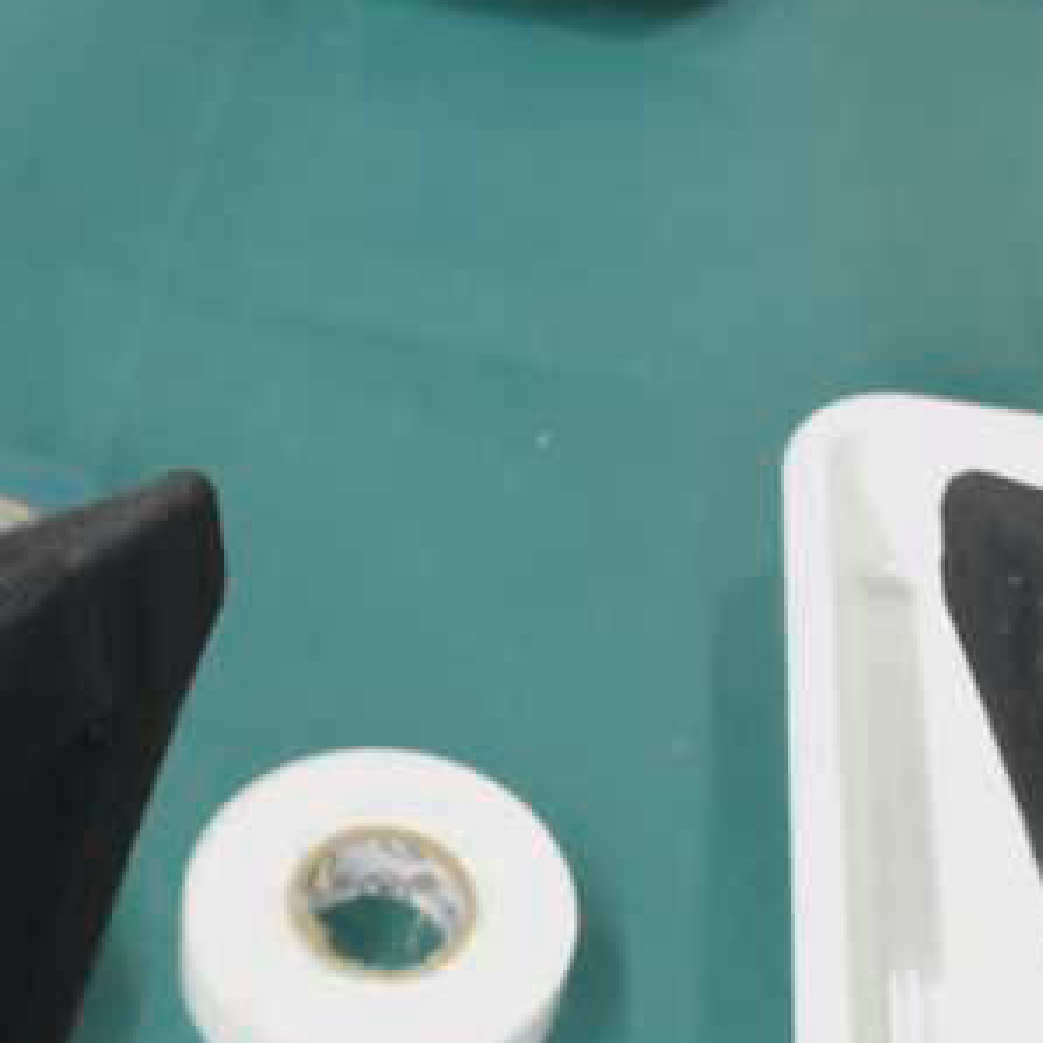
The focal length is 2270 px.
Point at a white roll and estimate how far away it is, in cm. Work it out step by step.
Position in the image: (351, 1041)
Edges: (183, 939), (575, 939)
Size in pixels = 575 - 183 = 392 px
Real size: about 7.3 cm
Distance from the camera = focal length * real size / size in pixels = 2270 * 7.3 / 392 = 42.3 cm
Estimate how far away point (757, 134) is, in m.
0.688
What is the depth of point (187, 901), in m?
0.423
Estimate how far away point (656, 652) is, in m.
0.516
